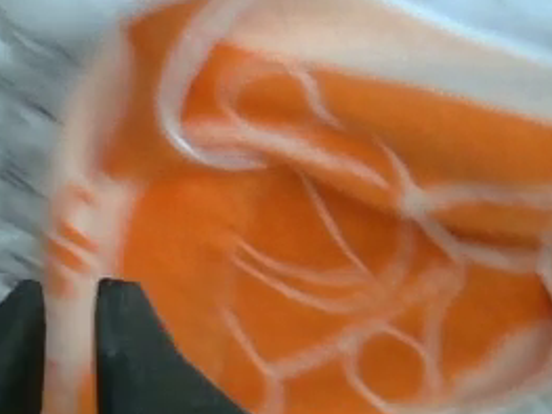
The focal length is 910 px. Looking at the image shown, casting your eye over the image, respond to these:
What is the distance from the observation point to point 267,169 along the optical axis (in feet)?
1.384

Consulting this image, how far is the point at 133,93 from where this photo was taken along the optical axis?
1.246 ft

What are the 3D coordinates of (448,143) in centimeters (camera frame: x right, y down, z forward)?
(7.1, -2.7, 40.5)

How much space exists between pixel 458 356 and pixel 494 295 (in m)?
0.037

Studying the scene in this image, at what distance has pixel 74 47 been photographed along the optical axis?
403 millimetres

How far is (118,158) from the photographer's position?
38.4 cm

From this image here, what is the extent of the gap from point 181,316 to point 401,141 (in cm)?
12.1

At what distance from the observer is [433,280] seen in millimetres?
458

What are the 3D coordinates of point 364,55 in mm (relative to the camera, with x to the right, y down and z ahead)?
(36, -65, 400)

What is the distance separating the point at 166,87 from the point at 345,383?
155mm

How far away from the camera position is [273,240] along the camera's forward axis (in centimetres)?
42.5

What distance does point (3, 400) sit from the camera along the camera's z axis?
91 mm

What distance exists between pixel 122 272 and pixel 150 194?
0.120ft

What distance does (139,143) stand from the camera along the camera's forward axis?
385mm

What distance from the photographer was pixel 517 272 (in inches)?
18.54

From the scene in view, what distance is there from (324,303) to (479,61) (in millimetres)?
127

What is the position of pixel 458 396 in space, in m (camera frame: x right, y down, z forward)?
(0.083, 0.089, 0.452)
